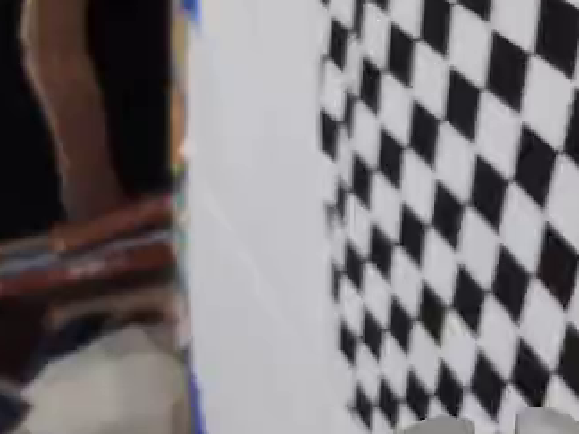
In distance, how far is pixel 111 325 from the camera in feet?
4.884

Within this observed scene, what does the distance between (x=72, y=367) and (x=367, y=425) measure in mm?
1099

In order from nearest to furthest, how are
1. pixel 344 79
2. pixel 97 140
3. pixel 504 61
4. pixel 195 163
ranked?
pixel 504 61 < pixel 344 79 < pixel 195 163 < pixel 97 140

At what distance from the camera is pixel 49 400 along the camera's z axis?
143.7 cm

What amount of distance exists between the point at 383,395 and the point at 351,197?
0.270ft

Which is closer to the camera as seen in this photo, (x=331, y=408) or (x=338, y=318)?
(x=338, y=318)

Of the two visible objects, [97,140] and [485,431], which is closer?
[485,431]

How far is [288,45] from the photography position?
443 mm

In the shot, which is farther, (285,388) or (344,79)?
(285,388)

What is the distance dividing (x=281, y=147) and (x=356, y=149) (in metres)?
0.096

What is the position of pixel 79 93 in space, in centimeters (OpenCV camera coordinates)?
(-18.8, -10.9, 83.4)

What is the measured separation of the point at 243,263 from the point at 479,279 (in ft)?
0.896

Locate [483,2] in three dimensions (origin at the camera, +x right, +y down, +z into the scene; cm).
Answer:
(5.5, -6.3, 27.5)

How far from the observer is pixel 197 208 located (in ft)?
2.157

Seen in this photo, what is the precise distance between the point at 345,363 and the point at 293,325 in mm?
68

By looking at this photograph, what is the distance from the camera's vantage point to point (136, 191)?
844mm

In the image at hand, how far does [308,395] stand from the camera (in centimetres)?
49.5

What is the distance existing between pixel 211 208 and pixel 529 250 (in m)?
0.361

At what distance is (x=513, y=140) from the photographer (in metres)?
0.274

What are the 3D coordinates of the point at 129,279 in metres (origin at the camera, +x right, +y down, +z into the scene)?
(-0.246, 0.092, 1.469)

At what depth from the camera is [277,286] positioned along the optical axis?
510 mm

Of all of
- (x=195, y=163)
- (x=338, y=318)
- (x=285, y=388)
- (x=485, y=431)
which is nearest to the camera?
(x=485, y=431)

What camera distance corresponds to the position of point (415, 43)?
0.319m
